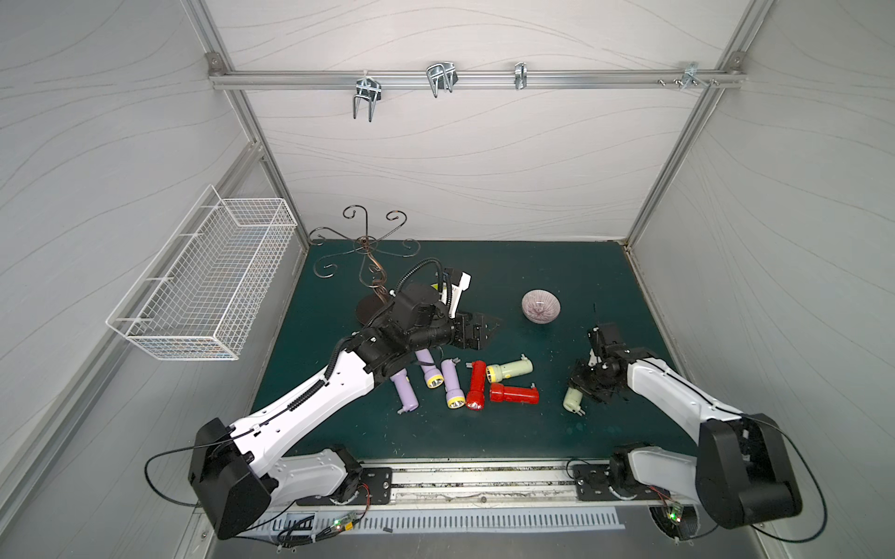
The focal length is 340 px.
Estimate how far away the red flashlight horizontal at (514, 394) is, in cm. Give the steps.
Real size ≈ 12.3 cm
Edges: (491, 390), (537, 397)
Size in pixels = √((537 − 491)² + (397 − 390)²) = 47 px
Distance from the camera = focal length × real size / size in pixels = 340 × 12.3 / 47 = 89.0 cm
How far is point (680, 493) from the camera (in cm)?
53.0
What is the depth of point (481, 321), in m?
0.617
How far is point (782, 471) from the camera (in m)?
0.422
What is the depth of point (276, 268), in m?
0.736
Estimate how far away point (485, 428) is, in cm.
83.7
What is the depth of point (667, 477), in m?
0.555
